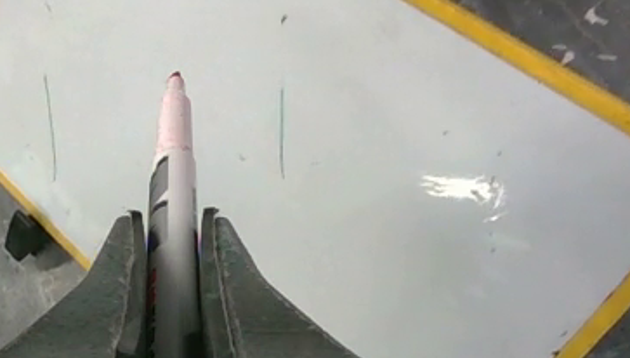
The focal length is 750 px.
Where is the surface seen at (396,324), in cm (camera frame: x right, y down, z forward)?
(2.7, 5.0, 27.0)

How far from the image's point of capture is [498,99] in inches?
9.00

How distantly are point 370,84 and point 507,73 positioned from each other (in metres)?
0.044

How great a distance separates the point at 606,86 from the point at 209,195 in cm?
20.6

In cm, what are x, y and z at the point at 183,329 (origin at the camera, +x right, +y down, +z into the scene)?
(-2.0, 2.3, 11.4)

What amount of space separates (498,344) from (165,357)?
16.5 cm

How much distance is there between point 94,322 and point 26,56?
29.6 centimetres

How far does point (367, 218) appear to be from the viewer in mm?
265

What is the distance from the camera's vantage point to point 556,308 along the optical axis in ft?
0.781

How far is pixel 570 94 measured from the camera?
21.8 centimetres

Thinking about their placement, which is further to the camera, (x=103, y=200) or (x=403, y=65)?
(x=103, y=200)

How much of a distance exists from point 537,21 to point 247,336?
0.349 meters

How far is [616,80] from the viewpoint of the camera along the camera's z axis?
1.271 ft

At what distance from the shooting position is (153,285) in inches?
4.85

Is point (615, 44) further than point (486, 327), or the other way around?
point (615, 44)

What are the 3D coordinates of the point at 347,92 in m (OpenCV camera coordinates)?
(0.010, -0.029, 0.255)

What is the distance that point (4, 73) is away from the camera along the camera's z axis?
36.5 cm

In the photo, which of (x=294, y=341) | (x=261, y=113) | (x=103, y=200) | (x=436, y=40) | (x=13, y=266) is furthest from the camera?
(x=13, y=266)

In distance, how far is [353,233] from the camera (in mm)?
269

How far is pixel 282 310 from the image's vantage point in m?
0.099

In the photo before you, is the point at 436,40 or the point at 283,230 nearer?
the point at 436,40

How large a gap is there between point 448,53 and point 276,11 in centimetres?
6.3

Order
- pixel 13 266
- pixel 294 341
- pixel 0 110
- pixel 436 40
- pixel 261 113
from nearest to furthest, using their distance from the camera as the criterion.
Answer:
pixel 294 341 → pixel 436 40 → pixel 261 113 → pixel 0 110 → pixel 13 266
